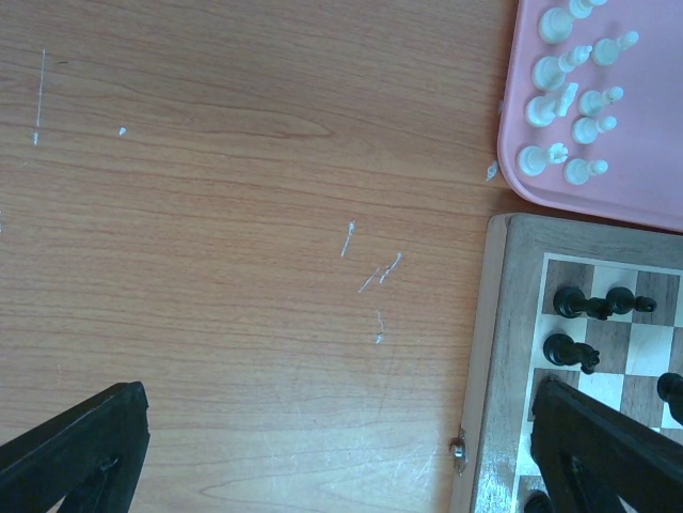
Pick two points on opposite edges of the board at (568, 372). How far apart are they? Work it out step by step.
Physical size ≈ 11.2 cm
Edges: (470, 360), (655, 384)
Apparent size = √((655 − 470)² + (384 − 360)²) = 187 px
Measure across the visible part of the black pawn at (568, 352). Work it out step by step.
Physical size ≈ 2.9 cm
Edges: (544, 342), (596, 365)
Apparent size = √((596 − 544)² + (365 − 342)²) = 57 px
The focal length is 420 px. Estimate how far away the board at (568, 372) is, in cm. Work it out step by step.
Depth = focal length × physical size / apparent size = 420 × 11.2 / 187 = 25.2 cm
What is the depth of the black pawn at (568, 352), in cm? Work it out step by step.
Depth = focal length × physical size / apparent size = 420 × 2.9 / 57 = 21.4 cm
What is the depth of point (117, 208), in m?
0.213
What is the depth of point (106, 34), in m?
0.208
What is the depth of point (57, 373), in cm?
21.0
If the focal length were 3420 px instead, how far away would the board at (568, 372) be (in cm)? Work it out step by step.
Depth = focal length × physical size / apparent size = 3420 × 11.2 / 187 = 204.8 cm
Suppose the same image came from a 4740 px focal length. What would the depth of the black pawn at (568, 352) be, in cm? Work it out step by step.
Depth = focal length × physical size / apparent size = 4740 × 2.9 / 57 = 241.2 cm
